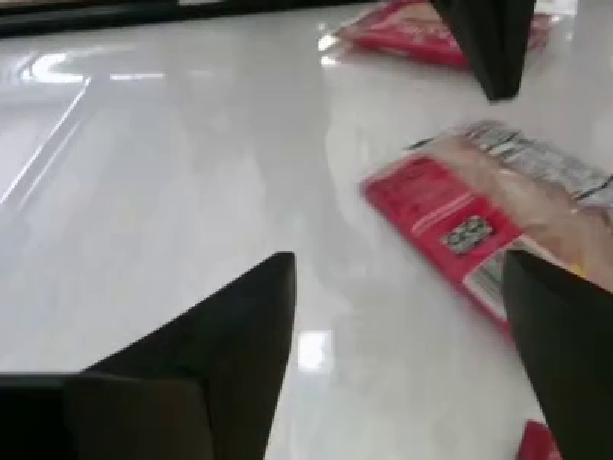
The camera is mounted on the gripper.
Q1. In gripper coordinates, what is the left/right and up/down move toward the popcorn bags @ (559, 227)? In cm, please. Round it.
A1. Right 9 cm, then down 4 cm

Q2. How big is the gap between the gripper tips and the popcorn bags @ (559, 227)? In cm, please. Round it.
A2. About 15 cm

